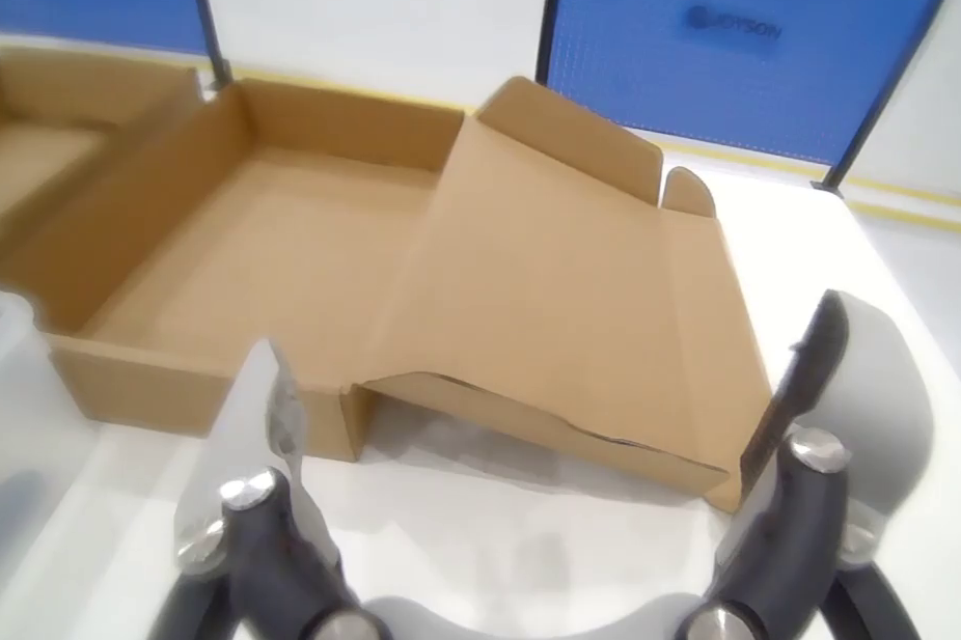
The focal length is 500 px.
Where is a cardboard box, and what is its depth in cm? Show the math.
Location: (505, 270)
Endpoints: (47, 216), (745, 310)
Size in pixels = √((745 - 47)² + (310 - 216)²) = 704 px
Real size ≈ 49.8 cm
Distance = focal length × real size / size in pixels = 500 × 49.8 / 704 = 35.4 cm
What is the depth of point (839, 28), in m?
2.00
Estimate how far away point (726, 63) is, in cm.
213.2
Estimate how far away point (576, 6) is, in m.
2.01
